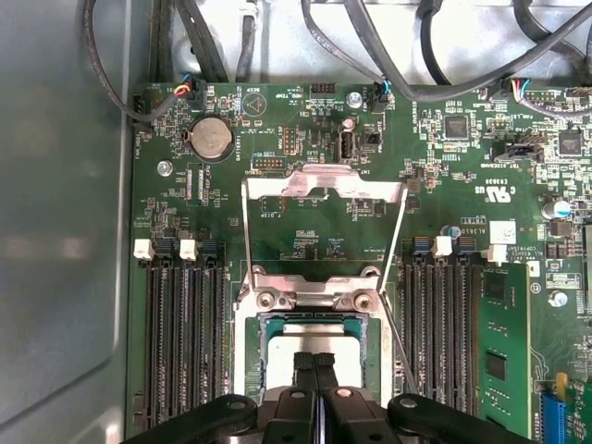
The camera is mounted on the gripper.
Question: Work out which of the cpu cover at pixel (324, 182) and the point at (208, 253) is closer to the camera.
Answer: The cpu cover at pixel (324, 182) is the nearer one.

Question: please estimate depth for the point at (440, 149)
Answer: Estimated at 18.4cm.

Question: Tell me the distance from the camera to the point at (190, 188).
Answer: Its depth is about 18.2cm.

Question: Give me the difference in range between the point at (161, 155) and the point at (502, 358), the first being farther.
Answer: My estimate is 2.7cm.

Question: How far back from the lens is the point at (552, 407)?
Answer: Roughly 17.0cm from the viewpoint.

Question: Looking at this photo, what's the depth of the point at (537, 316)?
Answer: Approximately 17.9cm.

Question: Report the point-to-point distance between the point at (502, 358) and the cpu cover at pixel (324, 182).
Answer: Close to 10.9cm.

